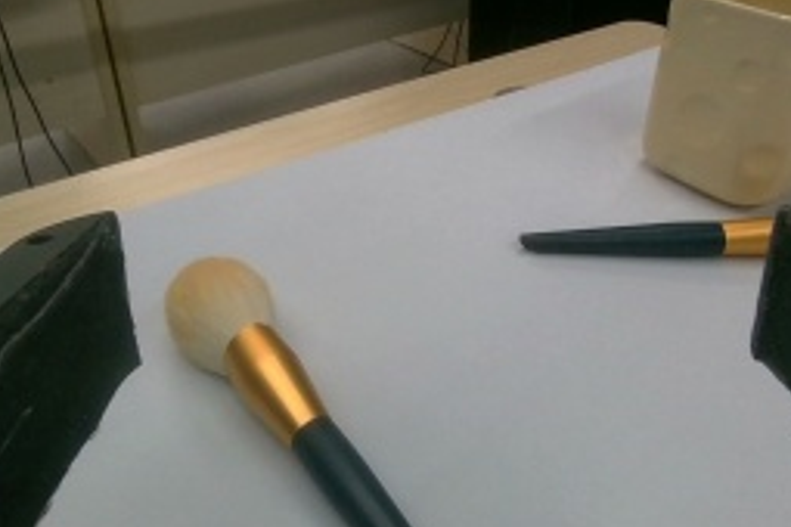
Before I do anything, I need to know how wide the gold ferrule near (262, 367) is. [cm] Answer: 2.4 cm
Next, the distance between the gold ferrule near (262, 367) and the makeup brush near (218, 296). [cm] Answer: 3.6 cm
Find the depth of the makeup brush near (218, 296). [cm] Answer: 26.2 cm
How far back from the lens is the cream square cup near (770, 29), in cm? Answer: 31.8 cm
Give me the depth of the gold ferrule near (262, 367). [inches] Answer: 9.6 in
